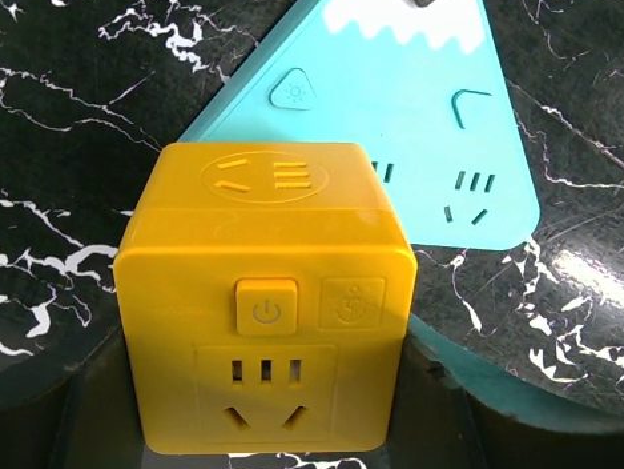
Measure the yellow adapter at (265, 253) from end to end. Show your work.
True span ≈ 7.7 cm
Endpoints: (265, 144), (265, 451)
Span in the image = 451 − 144 = 307 px
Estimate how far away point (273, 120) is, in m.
0.18
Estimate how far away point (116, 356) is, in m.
0.10
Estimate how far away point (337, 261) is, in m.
0.10
